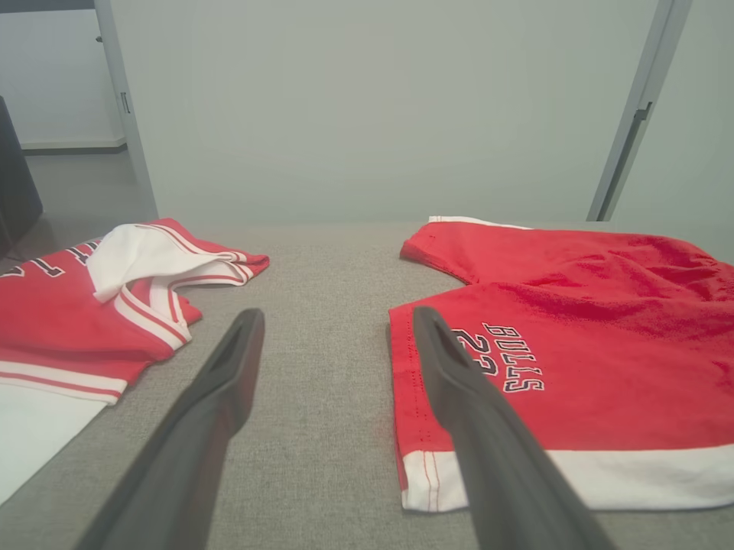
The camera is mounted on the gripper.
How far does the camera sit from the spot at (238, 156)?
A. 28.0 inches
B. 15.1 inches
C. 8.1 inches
A. 28.0 inches
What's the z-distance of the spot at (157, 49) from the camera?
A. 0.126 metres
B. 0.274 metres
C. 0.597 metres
C. 0.597 metres
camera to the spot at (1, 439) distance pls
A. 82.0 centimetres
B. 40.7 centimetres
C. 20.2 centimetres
C. 20.2 centimetres
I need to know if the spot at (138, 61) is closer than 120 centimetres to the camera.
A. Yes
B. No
A. Yes
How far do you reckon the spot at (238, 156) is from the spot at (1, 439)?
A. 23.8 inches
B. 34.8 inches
A. 23.8 inches
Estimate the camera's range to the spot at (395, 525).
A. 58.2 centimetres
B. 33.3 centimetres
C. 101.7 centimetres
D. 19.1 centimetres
D. 19.1 centimetres
